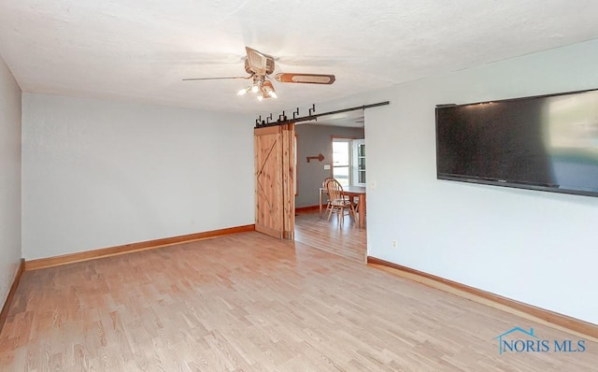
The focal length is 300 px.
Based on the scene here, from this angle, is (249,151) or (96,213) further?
(249,151)

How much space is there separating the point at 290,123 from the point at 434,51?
3.06 meters

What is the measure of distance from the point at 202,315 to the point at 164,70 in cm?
240

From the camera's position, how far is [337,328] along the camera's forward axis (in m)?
2.54

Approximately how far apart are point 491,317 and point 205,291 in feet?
9.29

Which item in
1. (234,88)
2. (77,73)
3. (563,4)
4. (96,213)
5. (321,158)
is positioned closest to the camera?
(563,4)

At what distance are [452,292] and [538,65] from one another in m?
2.29

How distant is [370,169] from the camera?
13.3ft

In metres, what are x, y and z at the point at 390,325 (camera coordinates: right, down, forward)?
(0.78, 1.19, 2.58)

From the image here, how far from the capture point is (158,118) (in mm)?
5027

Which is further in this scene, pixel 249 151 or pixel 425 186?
pixel 249 151

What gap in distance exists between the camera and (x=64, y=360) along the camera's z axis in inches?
85.4

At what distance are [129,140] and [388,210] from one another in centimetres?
406

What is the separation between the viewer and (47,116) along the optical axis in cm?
412

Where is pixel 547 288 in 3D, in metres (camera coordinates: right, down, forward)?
(2.16, 0.89, 2.64)

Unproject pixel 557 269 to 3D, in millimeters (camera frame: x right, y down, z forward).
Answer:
(2204, 714, 2584)

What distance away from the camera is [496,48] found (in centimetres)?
251

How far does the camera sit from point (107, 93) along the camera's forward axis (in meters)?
4.05

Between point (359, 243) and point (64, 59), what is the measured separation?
14.6 ft

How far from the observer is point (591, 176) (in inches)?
88.0

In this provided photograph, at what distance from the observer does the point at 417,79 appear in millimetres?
3445

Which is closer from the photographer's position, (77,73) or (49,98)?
(77,73)

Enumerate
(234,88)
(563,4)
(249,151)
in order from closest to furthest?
(563,4)
(234,88)
(249,151)
